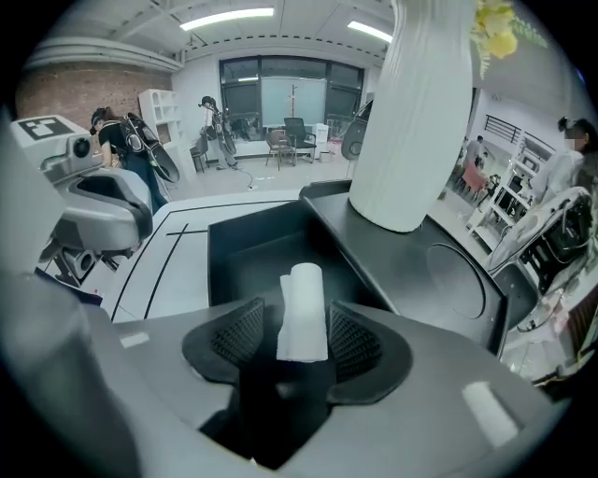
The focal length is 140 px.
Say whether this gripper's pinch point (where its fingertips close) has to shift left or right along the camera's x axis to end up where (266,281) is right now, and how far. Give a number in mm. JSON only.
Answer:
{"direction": "left", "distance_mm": 29}

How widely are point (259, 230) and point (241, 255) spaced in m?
0.041

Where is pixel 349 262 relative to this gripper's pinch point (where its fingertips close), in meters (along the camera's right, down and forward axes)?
(0.048, -0.030, 0.001)

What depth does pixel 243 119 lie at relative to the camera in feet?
9.192

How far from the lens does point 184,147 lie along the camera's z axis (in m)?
2.008

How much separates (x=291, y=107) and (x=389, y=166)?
158.15 inches

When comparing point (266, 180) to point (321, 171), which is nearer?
point (266, 180)

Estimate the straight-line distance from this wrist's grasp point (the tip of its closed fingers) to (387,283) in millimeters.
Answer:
75

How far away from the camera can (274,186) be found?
7.214ft

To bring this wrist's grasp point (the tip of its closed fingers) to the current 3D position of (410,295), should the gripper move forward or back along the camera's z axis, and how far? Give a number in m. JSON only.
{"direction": "back", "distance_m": 0.026}

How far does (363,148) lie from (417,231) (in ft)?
0.337

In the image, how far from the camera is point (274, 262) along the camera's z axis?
0.166m

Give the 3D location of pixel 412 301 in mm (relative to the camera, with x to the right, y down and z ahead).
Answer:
(80, 47, 78)

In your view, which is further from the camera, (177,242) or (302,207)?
(177,242)

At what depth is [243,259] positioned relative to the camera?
0.554 feet

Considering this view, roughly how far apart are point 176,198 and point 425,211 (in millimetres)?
3313

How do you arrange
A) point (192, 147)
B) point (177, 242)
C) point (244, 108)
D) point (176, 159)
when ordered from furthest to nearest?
1. point (244, 108)
2. point (192, 147)
3. point (176, 159)
4. point (177, 242)

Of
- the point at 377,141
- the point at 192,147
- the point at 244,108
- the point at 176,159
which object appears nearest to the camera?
the point at 377,141

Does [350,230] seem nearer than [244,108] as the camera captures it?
Yes

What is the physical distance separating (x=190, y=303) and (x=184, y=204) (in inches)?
9.77

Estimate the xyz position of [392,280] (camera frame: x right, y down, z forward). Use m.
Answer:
(0.069, 0.034, 0.090)

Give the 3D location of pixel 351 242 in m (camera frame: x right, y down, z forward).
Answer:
(0.045, 0.007, 0.116)

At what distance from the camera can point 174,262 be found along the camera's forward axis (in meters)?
0.170

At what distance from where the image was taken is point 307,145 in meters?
2.722

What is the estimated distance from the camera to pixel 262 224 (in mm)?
167

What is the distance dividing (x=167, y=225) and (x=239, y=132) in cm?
403.4

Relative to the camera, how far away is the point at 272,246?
0.598 ft
